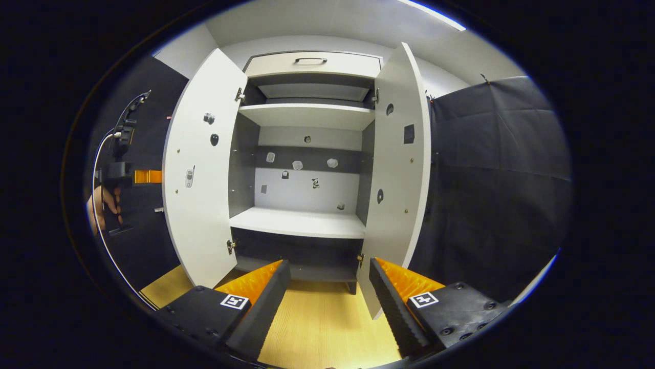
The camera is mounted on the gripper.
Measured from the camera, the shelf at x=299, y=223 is 59 centimeters away.
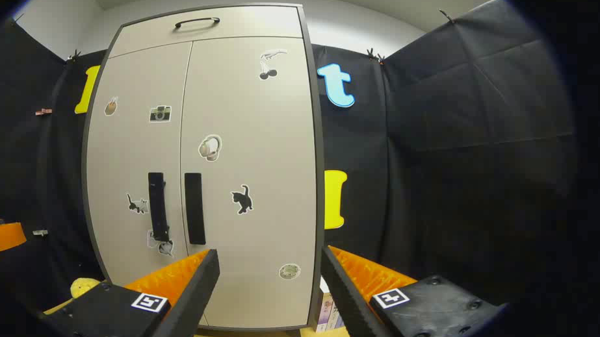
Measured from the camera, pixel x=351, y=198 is 96 centimeters away.
